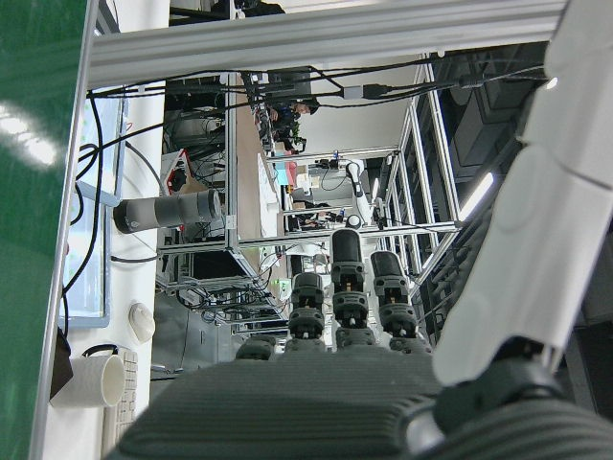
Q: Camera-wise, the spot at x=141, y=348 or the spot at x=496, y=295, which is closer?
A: spot at x=496, y=295
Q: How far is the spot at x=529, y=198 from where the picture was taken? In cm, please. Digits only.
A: 17.7
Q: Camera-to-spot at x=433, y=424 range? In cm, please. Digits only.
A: 18.4
